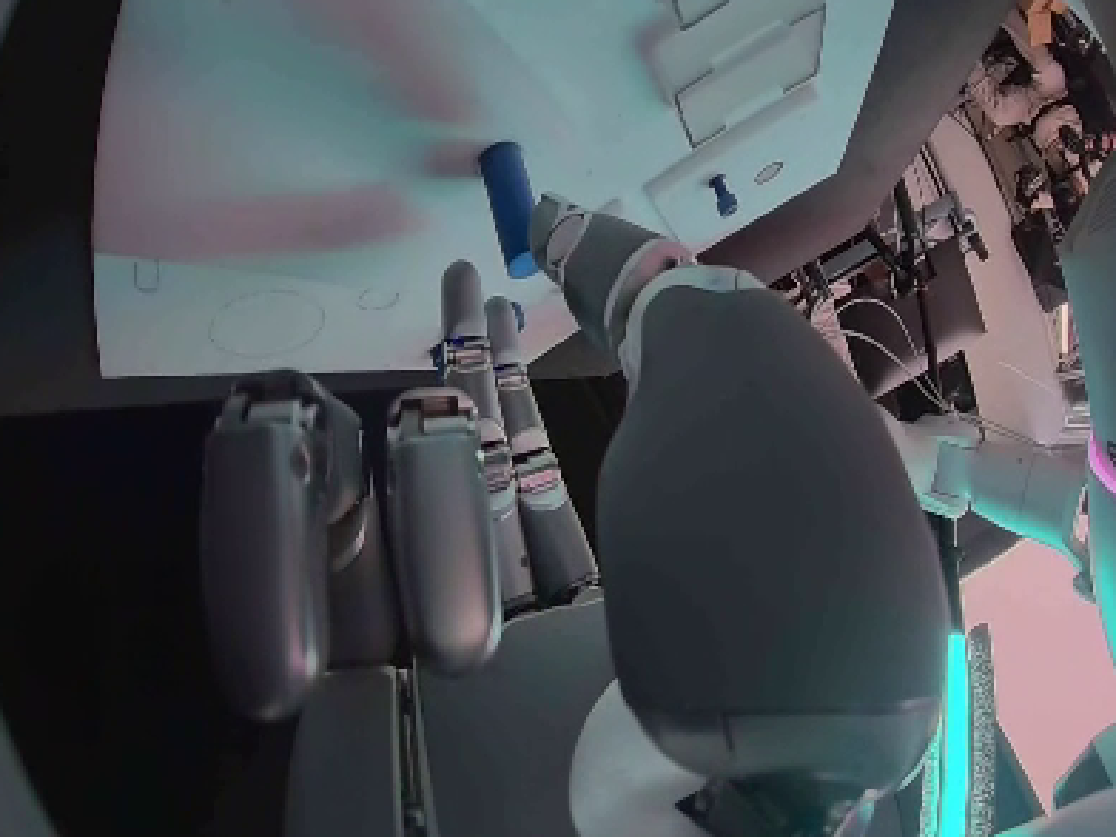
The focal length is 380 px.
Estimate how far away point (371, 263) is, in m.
0.163
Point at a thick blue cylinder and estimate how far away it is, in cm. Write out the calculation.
Position in the image: (502, 166)
Edges: (497, 143), (529, 273)
Span in the image = sqrt((529 - 497)^2 + (273 - 143)^2) = 134 px
Real span ≈ 4.5 cm
Depth = focal length * real span / span in the image = 380 * 4.5 / 134 = 12.8 cm
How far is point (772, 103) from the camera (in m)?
0.181
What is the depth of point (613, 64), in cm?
12.8
